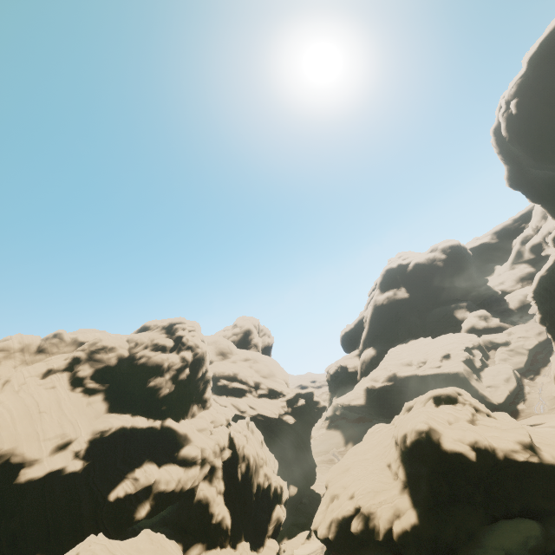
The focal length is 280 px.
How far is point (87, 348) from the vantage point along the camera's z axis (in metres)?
42.3

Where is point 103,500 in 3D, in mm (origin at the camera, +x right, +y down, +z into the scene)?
(-18023, 23147, 28766)

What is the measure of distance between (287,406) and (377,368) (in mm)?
26393

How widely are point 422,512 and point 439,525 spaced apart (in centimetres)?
152

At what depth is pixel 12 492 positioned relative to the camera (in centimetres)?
2550

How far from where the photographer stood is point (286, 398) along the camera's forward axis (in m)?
62.8

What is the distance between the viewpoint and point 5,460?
26.1m

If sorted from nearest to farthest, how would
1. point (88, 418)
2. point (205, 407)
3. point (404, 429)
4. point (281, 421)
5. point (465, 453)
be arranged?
1. point (465, 453)
2. point (404, 429)
3. point (88, 418)
4. point (205, 407)
5. point (281, 421)

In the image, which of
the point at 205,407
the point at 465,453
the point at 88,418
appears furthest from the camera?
the point at 205,407

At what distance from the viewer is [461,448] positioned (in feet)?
82.4

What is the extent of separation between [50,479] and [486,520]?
41.7 meters

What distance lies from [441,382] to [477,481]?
36374mm

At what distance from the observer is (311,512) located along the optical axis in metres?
49.4

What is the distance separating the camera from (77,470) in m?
29.3

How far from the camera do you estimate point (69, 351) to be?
4319cm

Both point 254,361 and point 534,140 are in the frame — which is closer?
point 534,140

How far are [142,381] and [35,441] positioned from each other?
42.3 feet

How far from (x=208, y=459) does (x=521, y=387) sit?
2321 inches

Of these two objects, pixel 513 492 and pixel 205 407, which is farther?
pixel 205 407

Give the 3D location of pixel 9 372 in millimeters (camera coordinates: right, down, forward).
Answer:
(-35937, 12714, 37156)

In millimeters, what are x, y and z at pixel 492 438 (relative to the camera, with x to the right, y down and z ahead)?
(20895, 15661, 27016)

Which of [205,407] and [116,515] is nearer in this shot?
[116,515]

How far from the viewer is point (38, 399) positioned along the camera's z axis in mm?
33500
